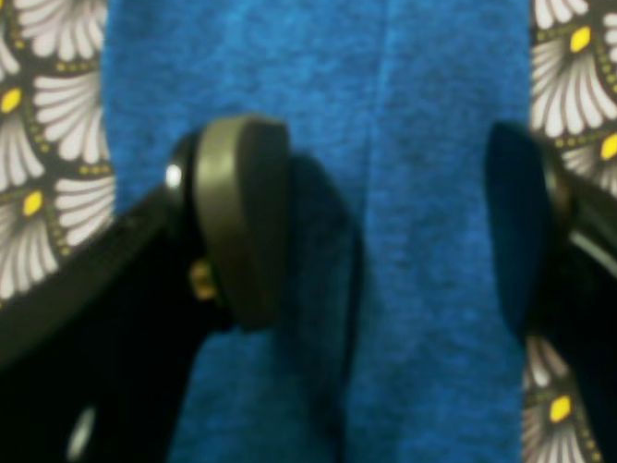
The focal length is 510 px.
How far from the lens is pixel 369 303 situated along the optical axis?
112mm

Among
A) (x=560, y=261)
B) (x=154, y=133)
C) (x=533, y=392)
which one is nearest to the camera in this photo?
(x=560, y=261)

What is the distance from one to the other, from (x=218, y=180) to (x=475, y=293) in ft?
0.200

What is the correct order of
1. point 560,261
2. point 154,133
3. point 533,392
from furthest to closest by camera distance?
point 154,133 → point 533,392 → point 560,261

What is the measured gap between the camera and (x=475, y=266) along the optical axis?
109mm

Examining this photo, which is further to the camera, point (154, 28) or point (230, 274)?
point (154, 28)

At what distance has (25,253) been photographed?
13.2 cm

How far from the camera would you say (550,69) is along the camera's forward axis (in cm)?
10.6

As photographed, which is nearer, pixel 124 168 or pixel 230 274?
pixel 230 274

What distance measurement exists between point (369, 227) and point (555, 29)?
0.063m

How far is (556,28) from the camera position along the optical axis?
106 mm

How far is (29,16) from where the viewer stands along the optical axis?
0.135 meters

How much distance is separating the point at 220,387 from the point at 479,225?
0.225ft

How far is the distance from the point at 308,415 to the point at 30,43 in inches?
4.45

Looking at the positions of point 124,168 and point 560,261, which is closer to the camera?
point 560,261

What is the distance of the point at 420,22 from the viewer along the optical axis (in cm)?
11.1

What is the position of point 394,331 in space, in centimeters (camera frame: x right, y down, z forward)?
(1.9, 2.2, 11.0)

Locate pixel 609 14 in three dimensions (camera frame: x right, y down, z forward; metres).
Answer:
(0.068, -0.049, 0.104)

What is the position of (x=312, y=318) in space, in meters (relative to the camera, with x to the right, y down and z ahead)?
(0.001, 0.019, 0.116)

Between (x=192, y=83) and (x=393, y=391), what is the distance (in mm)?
86

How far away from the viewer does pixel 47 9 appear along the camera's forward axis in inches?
5.27

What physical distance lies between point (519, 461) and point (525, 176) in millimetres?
62

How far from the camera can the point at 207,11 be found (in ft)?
0.416
